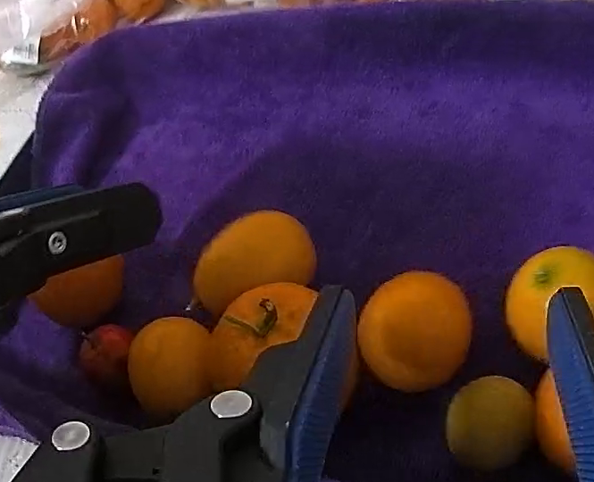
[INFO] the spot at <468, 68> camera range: 8.8 inches
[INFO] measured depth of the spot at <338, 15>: 9.4 inches
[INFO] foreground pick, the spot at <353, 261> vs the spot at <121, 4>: the spot at <353, 261>
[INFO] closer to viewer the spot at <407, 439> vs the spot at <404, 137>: the spot at <407, 439>
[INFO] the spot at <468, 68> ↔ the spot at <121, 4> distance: 10.8 inches
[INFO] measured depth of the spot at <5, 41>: 12.7 inches
